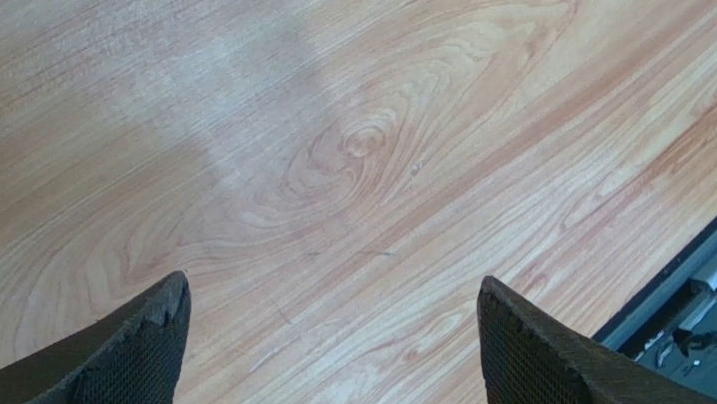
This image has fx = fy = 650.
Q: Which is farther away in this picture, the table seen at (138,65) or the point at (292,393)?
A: the point at (292,393)
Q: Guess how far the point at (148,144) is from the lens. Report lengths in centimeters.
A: 17.8 cm
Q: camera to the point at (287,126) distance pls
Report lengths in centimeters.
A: 20.1 cm
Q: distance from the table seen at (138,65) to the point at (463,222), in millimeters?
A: 139 mm
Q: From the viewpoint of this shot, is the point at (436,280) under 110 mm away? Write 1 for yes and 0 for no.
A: 0
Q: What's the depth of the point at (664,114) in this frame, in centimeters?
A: 31.8 cm
